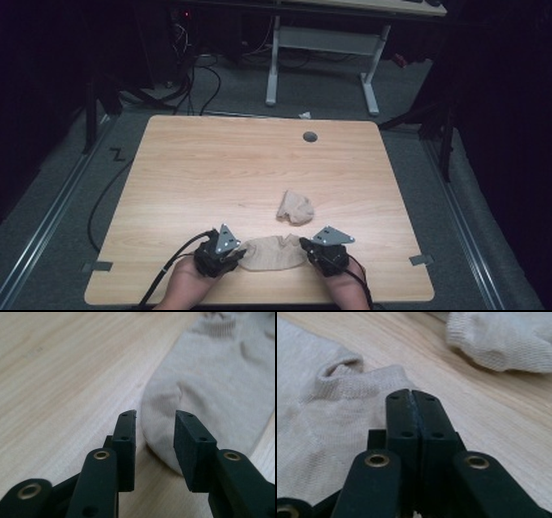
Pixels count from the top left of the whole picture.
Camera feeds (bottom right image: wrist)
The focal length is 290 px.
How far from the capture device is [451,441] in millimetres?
76

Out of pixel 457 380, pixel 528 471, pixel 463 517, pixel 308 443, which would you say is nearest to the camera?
pixel 463 517

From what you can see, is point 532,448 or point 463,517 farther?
point 532,448

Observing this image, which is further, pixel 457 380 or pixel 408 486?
pixel 457 380

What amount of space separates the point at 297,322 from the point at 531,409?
13.5 centimetres

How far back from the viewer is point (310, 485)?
98mm

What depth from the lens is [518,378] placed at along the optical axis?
6.19 inches

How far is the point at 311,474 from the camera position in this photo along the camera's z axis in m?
0.099

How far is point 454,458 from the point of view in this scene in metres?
0.074

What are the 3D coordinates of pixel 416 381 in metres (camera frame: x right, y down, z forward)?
(0.001, -0.017, 0.150)

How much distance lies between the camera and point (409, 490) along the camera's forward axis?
7.9 cm

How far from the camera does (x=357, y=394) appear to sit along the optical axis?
119 millimetres

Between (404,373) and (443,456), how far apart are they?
8.0cm

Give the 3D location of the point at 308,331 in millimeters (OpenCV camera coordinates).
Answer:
(-60, -47, 158)

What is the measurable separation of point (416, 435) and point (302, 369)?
0.278 ft

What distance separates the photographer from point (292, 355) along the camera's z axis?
14.5 centimetres

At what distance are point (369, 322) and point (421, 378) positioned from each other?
0.049 m
